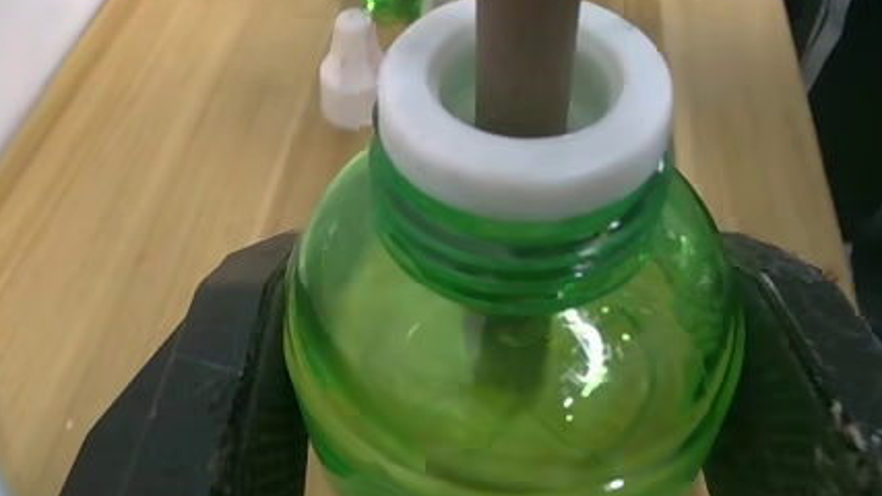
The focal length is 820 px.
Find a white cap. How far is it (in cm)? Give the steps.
Position in the image: (350, 69)
Edges: (340, 126), (360, 10)
Span in pixels = √((360 − 340)² + (126 − 10)²) = 118 px
Real span ≈ 3.9 cm
Depth = focal length × real span / span in pixels = 820 × 3.9 / 118 = 27.1 cm
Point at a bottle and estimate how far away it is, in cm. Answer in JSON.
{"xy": [515, 319], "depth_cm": 6.5}
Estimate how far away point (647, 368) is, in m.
0.068
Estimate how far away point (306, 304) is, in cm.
7.3
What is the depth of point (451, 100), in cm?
6.9
